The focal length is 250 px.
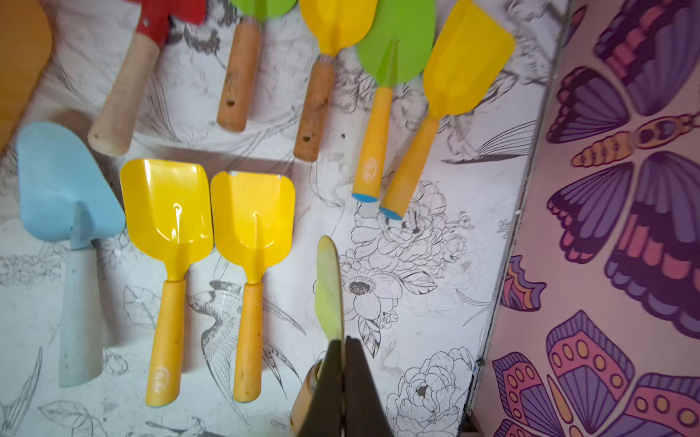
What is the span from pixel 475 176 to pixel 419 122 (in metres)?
0.087

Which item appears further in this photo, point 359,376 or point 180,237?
point 180,237

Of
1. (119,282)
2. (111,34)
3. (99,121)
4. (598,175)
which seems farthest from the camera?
(598,175)

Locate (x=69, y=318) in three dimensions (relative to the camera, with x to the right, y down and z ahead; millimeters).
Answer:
(-222, 79, 199)

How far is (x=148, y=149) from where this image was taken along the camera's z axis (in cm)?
21.9

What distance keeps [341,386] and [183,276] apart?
0.722ft

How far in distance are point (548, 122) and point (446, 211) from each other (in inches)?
7.77

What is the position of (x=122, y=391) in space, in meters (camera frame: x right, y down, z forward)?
(-0.219, 0.164, 0.242)

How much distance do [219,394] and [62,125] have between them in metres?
0.266

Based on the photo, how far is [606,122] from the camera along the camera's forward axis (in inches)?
10.32

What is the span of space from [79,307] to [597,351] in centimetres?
46.3

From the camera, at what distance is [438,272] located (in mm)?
284

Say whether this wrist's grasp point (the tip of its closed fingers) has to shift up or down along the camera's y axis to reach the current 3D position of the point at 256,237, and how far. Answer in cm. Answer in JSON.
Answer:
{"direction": "up", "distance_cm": 2.9}

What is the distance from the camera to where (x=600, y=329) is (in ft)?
0.770

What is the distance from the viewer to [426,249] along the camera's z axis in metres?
0.277

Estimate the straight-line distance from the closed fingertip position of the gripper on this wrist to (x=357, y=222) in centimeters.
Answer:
17.1

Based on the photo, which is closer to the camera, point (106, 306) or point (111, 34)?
point (111, 34)

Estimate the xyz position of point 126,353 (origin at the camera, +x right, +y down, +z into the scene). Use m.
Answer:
(-0.211, 0.126, 0.239)

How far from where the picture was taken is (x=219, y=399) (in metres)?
0.261

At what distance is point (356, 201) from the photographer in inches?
10.11

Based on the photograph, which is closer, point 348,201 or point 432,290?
point 348,201

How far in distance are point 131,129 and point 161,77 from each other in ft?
0.182

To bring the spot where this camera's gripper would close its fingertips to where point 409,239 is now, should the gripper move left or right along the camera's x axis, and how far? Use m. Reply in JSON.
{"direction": "right", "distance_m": 0.072}

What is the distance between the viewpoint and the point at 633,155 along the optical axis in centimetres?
23.6

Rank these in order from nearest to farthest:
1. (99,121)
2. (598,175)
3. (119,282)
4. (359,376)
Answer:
(359,376), (99,121), (119,282), (598,175)

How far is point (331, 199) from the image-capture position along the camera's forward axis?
25.3cm

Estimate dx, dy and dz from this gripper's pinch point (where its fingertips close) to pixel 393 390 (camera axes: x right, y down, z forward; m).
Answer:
(0.059, 0.147, 0.200)
